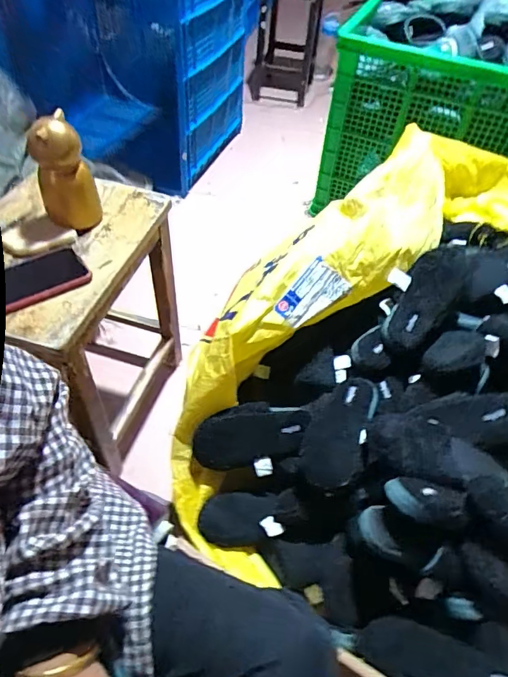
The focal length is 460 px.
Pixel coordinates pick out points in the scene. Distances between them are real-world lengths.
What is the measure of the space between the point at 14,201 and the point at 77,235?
14.3 cm

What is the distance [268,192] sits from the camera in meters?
1.656

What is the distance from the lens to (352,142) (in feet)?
4.380

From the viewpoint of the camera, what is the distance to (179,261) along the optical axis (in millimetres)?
1573

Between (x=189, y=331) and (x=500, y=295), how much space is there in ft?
2.365

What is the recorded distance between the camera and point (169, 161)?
175.4 centimetres

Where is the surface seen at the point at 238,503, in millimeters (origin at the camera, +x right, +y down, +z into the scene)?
(-27, 288, 794)

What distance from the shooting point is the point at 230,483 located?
810 millimetres

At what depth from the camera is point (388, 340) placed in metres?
0.869

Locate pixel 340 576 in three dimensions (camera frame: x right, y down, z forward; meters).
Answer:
(0.136, 0.375, 0.716)

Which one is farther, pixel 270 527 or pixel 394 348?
pixel 394 348

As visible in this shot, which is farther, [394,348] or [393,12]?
[393,12]

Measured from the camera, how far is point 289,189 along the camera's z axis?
1.672m

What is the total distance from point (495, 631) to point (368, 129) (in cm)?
119.9

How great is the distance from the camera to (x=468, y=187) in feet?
3.872

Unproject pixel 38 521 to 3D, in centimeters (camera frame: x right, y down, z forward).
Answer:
(-16.7, 14.3, 35.4)

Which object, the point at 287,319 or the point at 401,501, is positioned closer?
the point at 401,501

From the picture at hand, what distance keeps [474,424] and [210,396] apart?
1.451ft

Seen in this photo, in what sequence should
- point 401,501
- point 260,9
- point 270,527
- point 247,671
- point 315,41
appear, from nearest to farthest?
point 247,671, point 401,501, point 270,527, point 260,9, point 315,41

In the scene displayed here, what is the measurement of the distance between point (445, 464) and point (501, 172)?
83.8 cm

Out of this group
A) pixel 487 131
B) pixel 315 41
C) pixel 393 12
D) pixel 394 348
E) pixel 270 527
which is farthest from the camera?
pixel 315 41

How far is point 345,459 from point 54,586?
0.488 meters

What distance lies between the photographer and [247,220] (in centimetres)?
159.5
